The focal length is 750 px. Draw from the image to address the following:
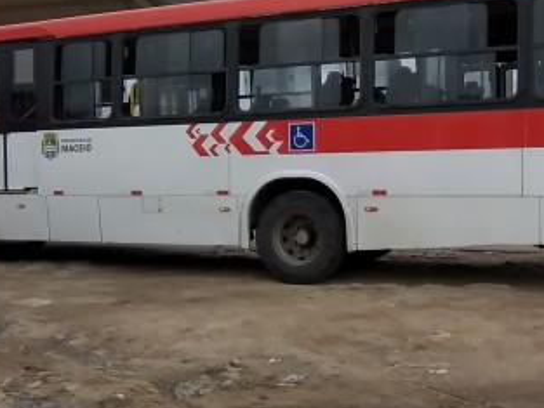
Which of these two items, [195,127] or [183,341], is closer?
[183,341]

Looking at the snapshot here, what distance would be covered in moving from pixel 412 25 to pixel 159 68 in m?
2.97

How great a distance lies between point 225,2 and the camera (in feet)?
26.7

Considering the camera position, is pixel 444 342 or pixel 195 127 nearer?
pixel 444 342

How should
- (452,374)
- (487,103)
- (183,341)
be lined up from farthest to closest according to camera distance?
1. (487,103)
2. (183,341)
3. (452,374)

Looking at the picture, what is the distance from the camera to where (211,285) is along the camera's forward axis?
26.9ft

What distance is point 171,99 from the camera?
8523mm

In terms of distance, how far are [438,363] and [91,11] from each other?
14.3 meters

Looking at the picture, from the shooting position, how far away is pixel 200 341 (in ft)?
19.4

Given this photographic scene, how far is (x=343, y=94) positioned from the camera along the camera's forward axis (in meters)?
7.67

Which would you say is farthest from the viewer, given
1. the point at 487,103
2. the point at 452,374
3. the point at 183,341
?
the point at 487,103

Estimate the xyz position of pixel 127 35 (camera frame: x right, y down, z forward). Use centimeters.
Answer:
(-169, -197, 867)

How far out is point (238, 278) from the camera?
8.55 metres

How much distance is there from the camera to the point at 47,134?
30.5ft

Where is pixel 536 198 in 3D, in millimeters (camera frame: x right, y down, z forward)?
(2487, -52, 7026)

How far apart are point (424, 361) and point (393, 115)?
2.97 m

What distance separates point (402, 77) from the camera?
292 inches

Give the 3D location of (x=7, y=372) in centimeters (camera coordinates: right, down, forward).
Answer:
(-186, 118, 541)

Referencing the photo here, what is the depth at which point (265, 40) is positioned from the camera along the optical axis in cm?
799

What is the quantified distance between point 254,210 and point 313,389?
3597 mm

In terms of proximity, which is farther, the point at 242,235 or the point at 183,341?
the point at 242,235

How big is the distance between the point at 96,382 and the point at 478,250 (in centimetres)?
671

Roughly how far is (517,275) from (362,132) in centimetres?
245
